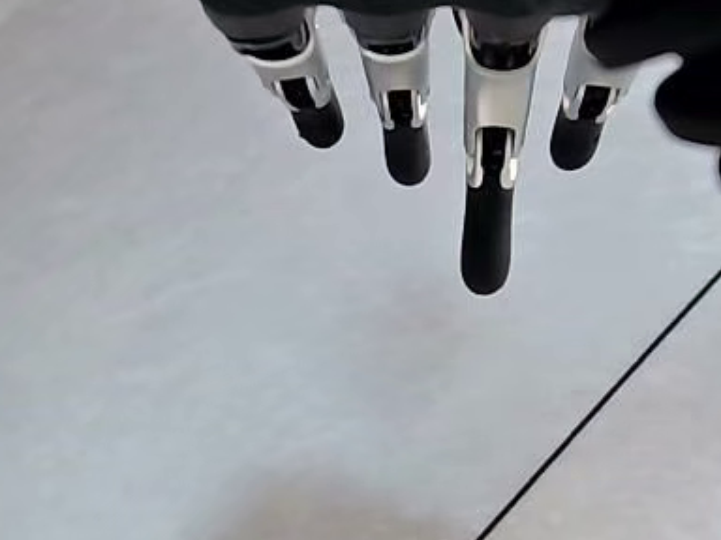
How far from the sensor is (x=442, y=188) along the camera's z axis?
0.624m

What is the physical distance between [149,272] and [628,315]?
1.727ft

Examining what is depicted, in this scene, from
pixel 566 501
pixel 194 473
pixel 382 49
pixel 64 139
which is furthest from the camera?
pixel 64 139

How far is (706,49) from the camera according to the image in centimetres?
6.3

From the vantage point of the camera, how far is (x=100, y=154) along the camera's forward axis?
796 mm

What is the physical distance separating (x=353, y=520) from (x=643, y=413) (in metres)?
0.283

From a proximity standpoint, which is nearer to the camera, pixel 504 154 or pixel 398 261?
pixel 504 154

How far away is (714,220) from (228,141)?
549 mm

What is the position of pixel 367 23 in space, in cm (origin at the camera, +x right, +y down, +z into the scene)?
(0.1, -4.2, 9.9)

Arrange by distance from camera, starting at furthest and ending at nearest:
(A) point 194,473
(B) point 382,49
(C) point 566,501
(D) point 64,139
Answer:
(D) point 64,139, (A) point 194,473, (C) point 566,501, (B) point 382,49

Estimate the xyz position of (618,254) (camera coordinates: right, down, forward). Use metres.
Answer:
(0.250, -0.015, 0.539)

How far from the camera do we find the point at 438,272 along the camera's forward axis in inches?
23.68

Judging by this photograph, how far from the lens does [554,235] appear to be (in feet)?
1.859

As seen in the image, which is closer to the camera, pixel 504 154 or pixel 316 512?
pixel 504 154

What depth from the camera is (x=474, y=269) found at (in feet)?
0.586

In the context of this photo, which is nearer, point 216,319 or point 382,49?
point 382,49

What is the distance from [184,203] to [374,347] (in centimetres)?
29.6

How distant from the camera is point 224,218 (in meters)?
0.710

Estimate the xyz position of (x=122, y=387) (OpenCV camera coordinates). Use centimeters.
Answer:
(-24.9, 12.5, 69.7)

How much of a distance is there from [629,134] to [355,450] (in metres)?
0.420

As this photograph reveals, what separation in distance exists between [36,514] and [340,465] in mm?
335

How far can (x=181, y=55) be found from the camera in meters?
0.799

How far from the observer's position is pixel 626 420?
0.501 metres
